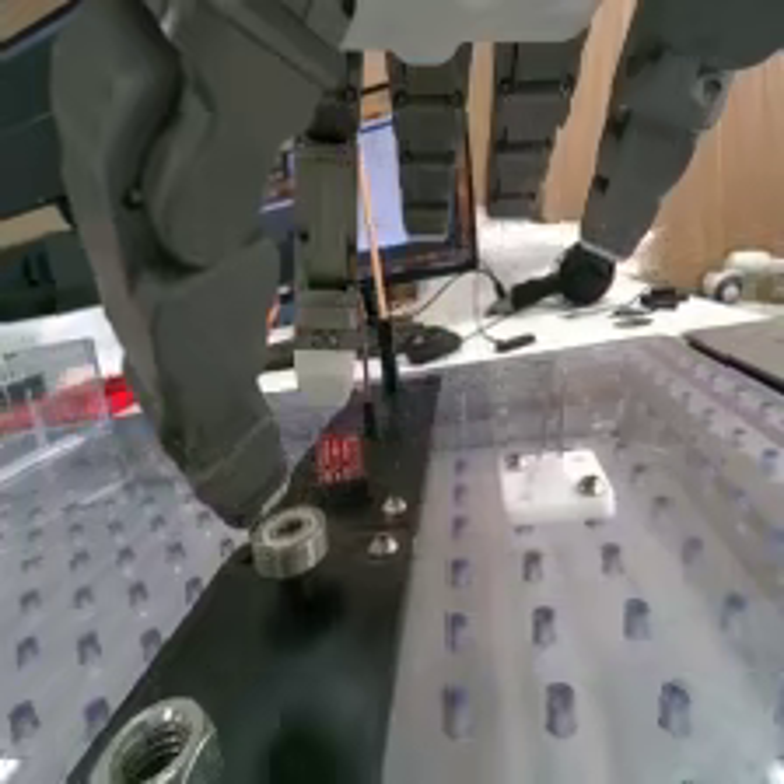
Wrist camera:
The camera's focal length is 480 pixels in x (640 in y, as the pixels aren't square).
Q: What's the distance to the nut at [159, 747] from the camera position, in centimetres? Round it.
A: 9
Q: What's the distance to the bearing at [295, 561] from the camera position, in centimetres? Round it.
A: 14
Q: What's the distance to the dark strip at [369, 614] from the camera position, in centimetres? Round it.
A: 14
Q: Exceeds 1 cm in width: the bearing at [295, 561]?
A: yes
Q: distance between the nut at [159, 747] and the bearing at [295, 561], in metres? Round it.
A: 0.05
